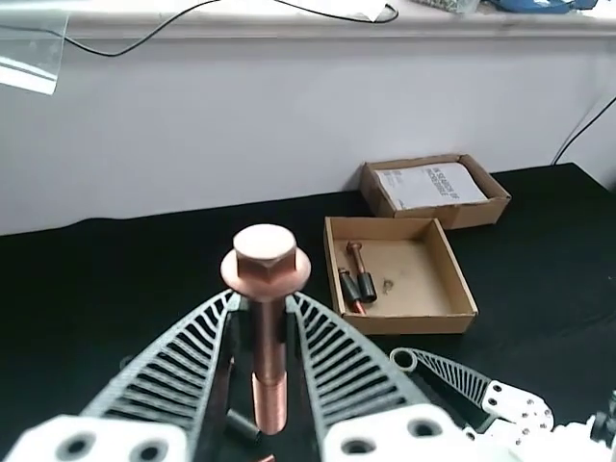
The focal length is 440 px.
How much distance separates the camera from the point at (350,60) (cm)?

56.6cm

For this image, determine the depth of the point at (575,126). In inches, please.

31.7in

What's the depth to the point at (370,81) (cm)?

59.8cm

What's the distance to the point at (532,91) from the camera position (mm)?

713mm

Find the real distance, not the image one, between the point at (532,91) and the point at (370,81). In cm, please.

30.5cm

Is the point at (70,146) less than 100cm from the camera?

Yep

